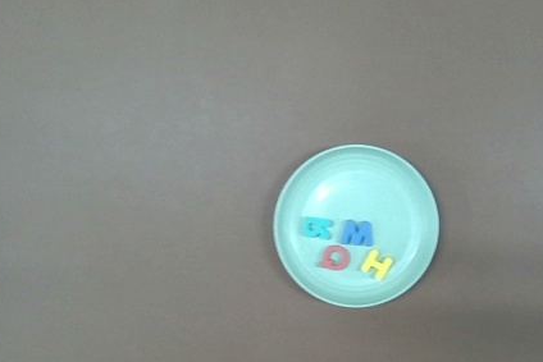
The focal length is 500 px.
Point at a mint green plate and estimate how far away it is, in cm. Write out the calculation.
Pixel: (357, 165)
Edge pixels: (273, 226), (438, 226)
Apparent size = 438 - 273 = 165 px
Real size ≈ 20.2 cm
Depth = focal length × real size / apparent size = 500 × 20.2 / 165 = 61.2 cm
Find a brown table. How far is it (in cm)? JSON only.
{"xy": [74, 106], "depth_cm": 61.9}
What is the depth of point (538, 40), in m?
0.614
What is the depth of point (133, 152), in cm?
62.4
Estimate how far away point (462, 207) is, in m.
0.630
